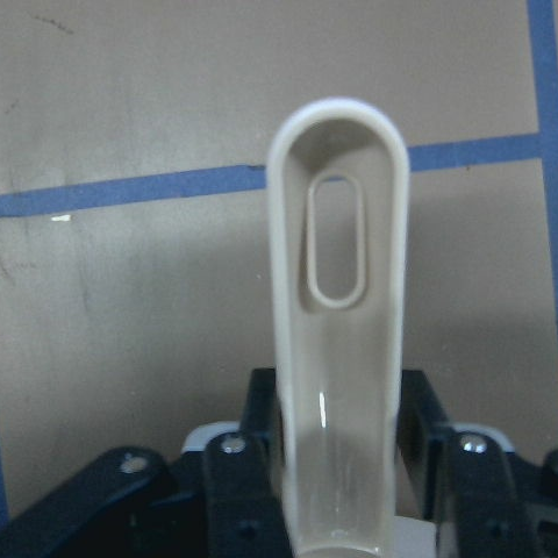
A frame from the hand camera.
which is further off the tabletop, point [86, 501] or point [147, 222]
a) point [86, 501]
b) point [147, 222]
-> a
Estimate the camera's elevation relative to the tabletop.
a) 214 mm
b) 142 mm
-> a
